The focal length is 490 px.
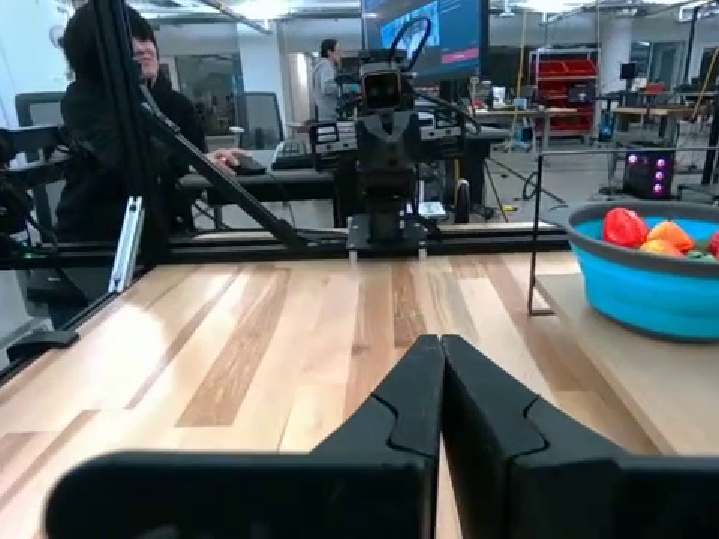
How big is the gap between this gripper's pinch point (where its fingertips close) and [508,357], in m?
0.382

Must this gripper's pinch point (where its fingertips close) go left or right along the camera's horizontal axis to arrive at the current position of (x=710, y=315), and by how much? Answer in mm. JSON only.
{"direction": "right", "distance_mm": 244}

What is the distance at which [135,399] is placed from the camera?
1.428 ft

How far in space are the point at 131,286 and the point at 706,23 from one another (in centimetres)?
567.4

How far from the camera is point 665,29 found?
14.757 ft

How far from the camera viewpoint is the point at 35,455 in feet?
1.227

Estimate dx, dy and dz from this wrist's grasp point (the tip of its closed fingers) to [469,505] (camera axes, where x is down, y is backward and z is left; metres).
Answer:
(0.019, 0.030, 0.000)

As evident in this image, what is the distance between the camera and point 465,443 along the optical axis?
0.080 metres

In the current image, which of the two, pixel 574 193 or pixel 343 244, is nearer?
pixel 343 244

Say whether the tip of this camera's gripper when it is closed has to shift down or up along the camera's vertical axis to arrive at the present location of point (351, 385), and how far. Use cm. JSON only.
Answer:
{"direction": "down", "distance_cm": 8.4}

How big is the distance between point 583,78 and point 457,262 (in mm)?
4884

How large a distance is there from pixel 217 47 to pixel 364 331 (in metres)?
4.760

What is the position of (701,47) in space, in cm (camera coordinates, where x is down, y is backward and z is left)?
(-213.9, -444.4, -328.7)

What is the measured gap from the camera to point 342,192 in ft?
3.801

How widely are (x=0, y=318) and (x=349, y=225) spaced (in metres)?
2.605

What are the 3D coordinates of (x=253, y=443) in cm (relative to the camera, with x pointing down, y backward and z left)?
(13.1, -37.1, 7.8)

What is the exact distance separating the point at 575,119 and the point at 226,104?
3.512 m

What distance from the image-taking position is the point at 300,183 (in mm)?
1151

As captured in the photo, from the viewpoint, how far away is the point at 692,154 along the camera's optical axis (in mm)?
4568

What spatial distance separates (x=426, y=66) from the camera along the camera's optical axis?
1118mm

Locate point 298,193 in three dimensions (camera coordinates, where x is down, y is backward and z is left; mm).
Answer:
(-177, -1160, 140)

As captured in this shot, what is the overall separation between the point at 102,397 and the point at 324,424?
0.204 m

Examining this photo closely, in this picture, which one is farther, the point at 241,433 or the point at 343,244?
the point at 343,244

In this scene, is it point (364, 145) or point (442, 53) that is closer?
point (364, 145)

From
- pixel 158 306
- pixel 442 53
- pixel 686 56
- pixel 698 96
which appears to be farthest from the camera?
pixel 686 56

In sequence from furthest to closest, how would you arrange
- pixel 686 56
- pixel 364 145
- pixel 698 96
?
1. pixel 686 56
2. pixel 698 96
3. pixel 364 145

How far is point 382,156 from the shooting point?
54.2cm
